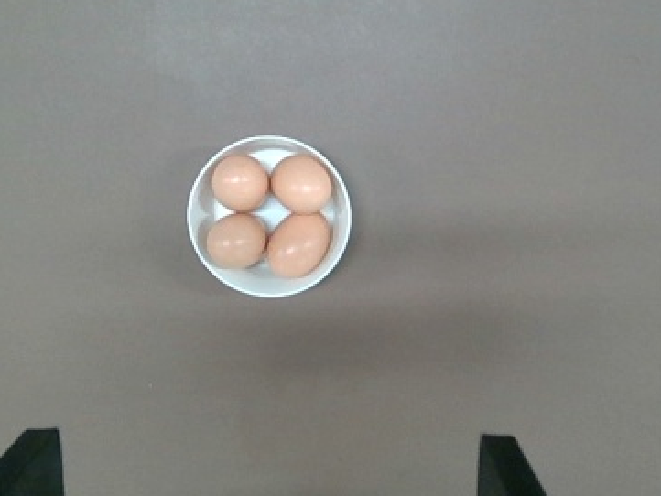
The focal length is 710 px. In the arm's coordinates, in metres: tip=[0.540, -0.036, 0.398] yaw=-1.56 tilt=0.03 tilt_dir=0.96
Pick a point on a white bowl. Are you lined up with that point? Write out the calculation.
White bowl: at (259, 280)
Going straight down, the gripper lands at: (314, 223)
Gap right in the image ≈ -0.042 m
Gap up in the image ≈ -0.046 m
Image right, in the arm's axes = (cos(yaw), sin(yaw)) = (cos(-1.56), sin(-1.56)) = (0.011, -1.000)
Image up, in the arm's axes = (-sin(yaw), cos(yaw)) = (1.000, 0.011)
Move = gap right × image right + gap up × image up = -0.042 × (0.011, -1.000) + (-0.046) × (1.000, 0.011) = (-0.046, 0.041) m
Goal = tip + move = (0.540, -0.036) + (-0.046, 0.041) = (0.494, 0.005) m
Distance to move = √((-0.046)² + 0.041²) = 0.062 m
Lined up (within 0.02 m)? 0.062 ≥ 0.02, so no
